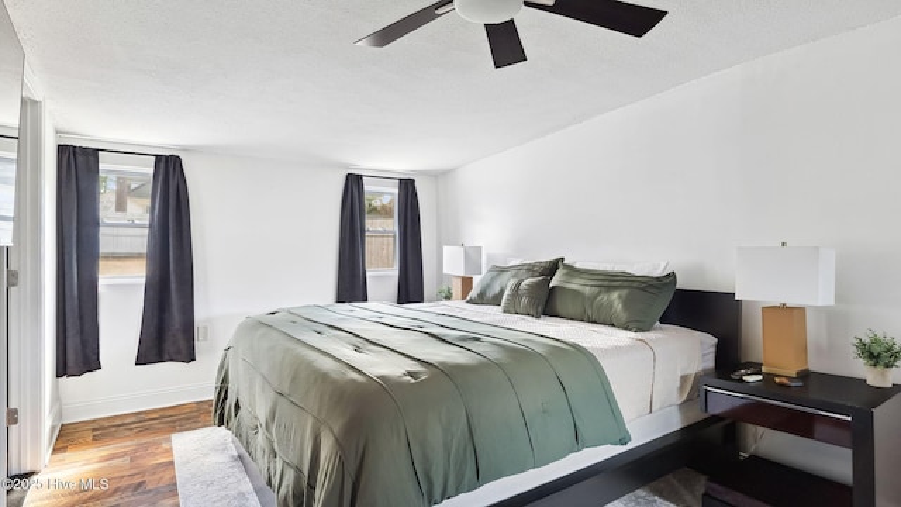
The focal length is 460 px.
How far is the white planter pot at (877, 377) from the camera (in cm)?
200.8
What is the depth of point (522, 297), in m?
3.160
